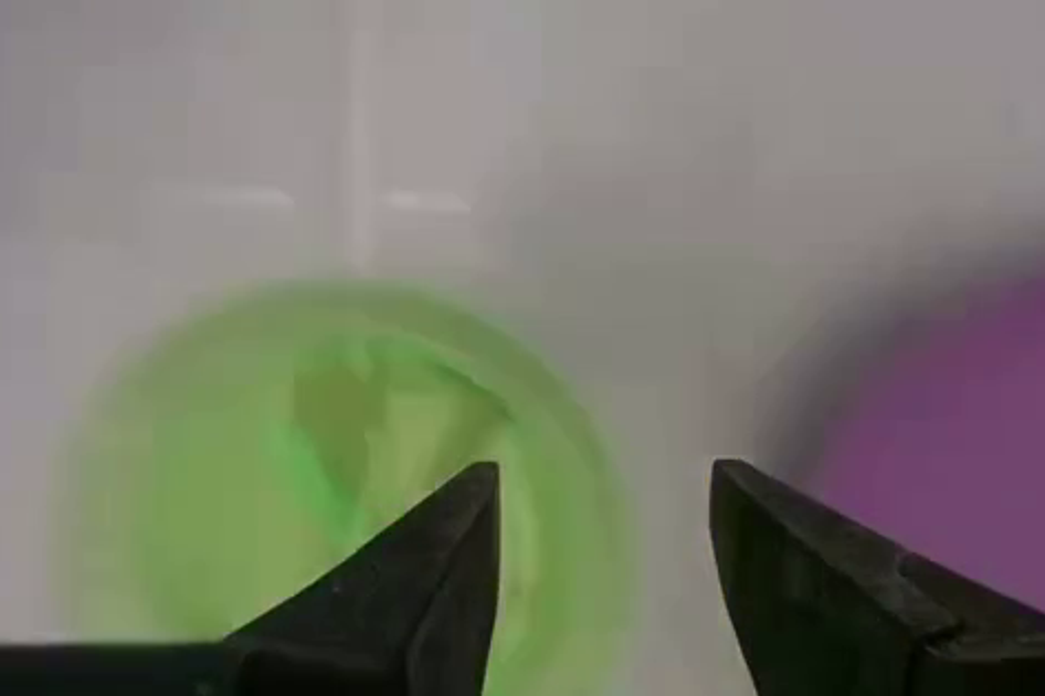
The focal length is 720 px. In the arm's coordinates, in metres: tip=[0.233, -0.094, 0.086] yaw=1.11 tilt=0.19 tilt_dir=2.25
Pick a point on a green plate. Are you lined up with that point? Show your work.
Green plate: at (308, 403)
Spot straight below the gripper: (564, 386)
Gap right in the picture ≈ -0.066 m
Gap up in the picture ≈ -0.002 m
Picture right, in the arm's axes = (cos(yaw), sin(yaw)) = (cos(1.11), sin(1.11)) = (0.445, 0.896)
Picture up, in the arm's axes = (-sin(yaw), cos(yaw)) = (-0.896, 0.445)
Move = gap right * picture right + gap up * picture up = -0.066 * (0.445, 0.896) + (-0.002) * (-0.896, 0.445) = (-0.028, -0.060) m
Target = tip + move = (0.233, -0.094) + (-0.028, -0.060) = (0.205, -0.154) m
Length of the move = sqrt((-0.028)^2 + (-0.060)^2) = 0.066 m
Lined up (within 0.02 m)? 0.066 >= 0.02, so no
